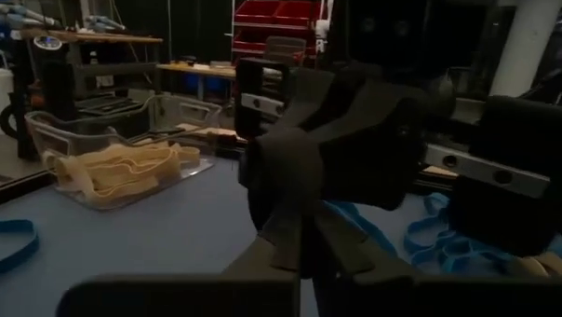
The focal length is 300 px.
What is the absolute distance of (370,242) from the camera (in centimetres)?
7.2

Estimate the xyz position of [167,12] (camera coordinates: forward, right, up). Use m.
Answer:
(3.915, -1.475, 1.901)

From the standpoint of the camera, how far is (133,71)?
3.487 m

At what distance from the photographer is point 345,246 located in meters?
0.070

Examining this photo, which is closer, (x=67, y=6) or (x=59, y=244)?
(x=59, y=244)

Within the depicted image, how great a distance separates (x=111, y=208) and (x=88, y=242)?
2.84 inches

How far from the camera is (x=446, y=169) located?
0.141 m

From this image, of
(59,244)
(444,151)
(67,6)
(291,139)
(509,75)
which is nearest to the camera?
(291,139)

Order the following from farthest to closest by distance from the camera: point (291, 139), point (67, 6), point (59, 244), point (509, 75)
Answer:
point (509, 75) → point (67, 6) → point (59, 244) → point (291, 139)

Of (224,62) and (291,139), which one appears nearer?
(291,139)

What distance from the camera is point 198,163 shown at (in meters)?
0.551

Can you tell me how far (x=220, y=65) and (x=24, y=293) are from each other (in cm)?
301.0

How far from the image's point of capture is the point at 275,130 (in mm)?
125

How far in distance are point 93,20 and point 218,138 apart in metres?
3.896

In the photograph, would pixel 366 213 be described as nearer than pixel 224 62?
Yes

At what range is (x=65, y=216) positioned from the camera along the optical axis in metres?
0.373

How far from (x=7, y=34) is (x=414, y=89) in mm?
4120

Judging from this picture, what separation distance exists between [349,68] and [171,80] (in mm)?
4081

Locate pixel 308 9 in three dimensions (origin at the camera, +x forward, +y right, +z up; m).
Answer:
(3.348, 0.305, 1.648)

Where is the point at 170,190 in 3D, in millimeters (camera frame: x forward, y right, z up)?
(459, -169, -49)

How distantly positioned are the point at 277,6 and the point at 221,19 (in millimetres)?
753

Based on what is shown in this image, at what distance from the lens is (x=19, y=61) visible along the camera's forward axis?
9.399 ft

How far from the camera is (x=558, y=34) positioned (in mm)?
4090
